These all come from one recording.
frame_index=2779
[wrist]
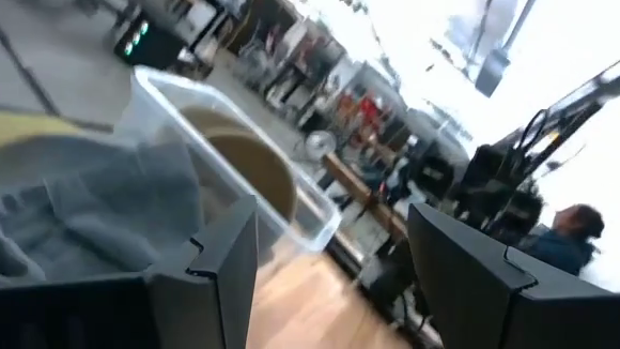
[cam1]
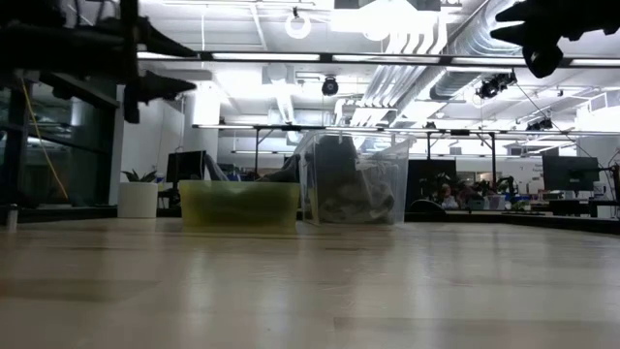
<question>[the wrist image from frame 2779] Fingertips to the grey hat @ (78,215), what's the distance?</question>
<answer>25.7 cm</answer>
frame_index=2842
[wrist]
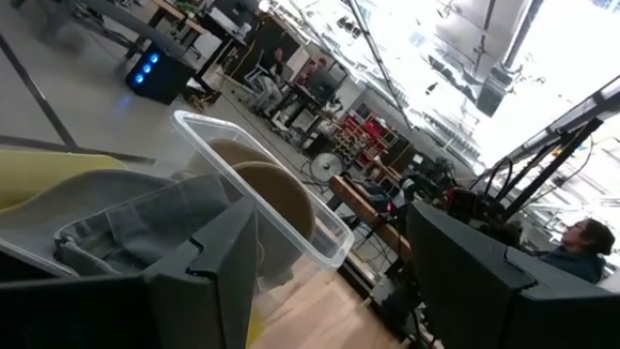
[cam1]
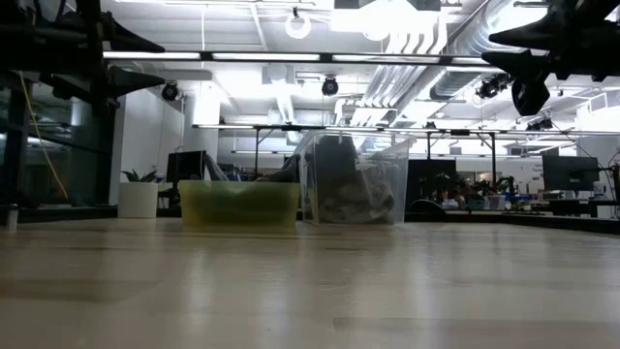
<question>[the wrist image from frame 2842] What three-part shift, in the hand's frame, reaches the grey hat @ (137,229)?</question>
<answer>18.3 cm to the left, then 11.7 cm down, then 18.4 cm forward</answer>
